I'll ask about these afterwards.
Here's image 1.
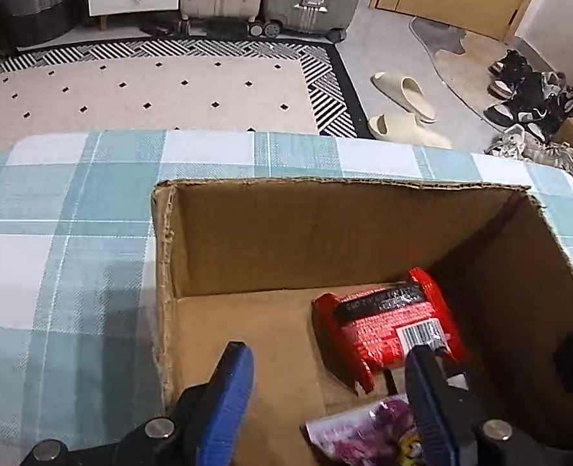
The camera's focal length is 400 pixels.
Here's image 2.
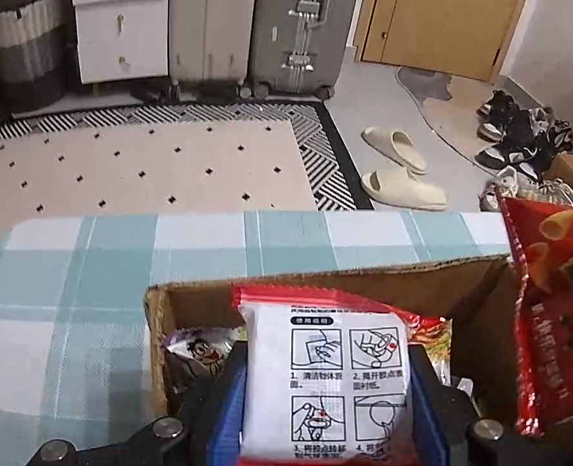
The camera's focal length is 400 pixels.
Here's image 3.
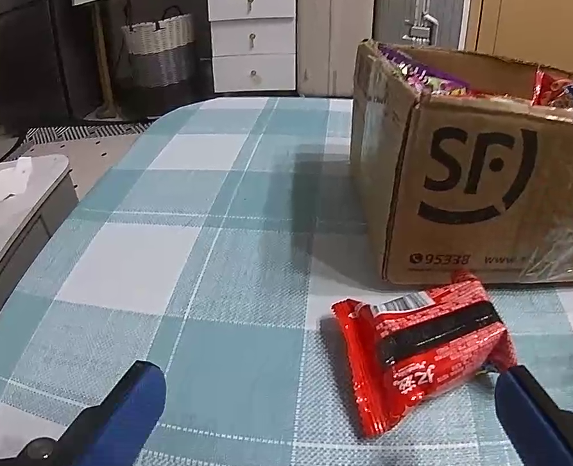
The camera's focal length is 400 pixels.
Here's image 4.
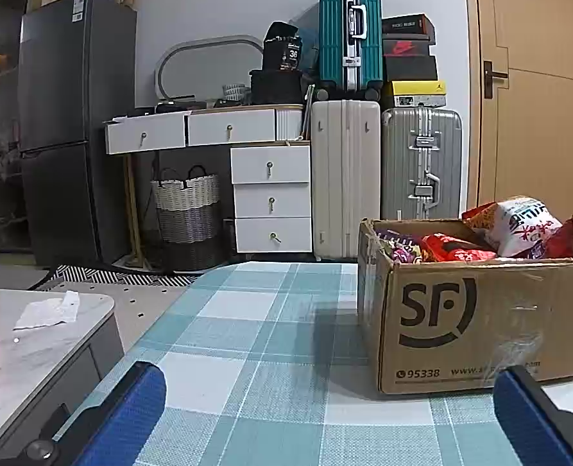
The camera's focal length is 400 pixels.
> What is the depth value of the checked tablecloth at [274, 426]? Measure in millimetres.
256 millimetres
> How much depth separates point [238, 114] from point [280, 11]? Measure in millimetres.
419 millimetres
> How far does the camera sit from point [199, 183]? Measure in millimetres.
2111 millimetres
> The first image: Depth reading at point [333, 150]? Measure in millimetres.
388 millimetres
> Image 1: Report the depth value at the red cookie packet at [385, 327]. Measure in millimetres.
207 millimetres
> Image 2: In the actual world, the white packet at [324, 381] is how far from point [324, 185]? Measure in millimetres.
1197 millimetres
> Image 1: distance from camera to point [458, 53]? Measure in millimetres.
1965 millimetres
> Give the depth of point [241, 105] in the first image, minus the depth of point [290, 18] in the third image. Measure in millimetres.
-375 millimetres
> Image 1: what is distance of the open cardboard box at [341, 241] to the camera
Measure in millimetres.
230 millimetres
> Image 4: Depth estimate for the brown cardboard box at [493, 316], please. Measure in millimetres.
256 millimetres
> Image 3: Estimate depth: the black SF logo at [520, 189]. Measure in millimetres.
172 millimetres
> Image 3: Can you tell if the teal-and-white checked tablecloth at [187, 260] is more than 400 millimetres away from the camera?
no
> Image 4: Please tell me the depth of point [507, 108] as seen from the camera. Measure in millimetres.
2392 millimetres
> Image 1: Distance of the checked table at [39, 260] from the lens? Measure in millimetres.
266 millimetres
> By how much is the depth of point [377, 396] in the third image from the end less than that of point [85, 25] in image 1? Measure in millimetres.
1474 millimetres
